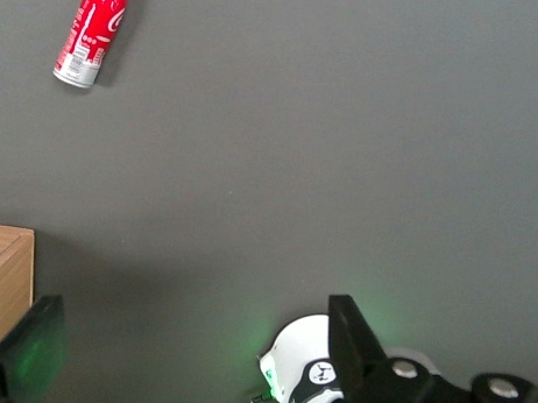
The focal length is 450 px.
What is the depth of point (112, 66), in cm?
61.6
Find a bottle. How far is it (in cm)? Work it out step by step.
Location: (99, 15)
Endpoints: (79, 5), (119, 22)
Span in pixels = √((119 − 79)² + (22 − 5)²) = 43 px
Actual span ≈ 5.3 cm
Distance = focal length × actual span / span in pixels = 450 × 5.3 / 43 = 55.5 cm
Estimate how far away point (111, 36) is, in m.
0.579
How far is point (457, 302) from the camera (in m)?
0.705
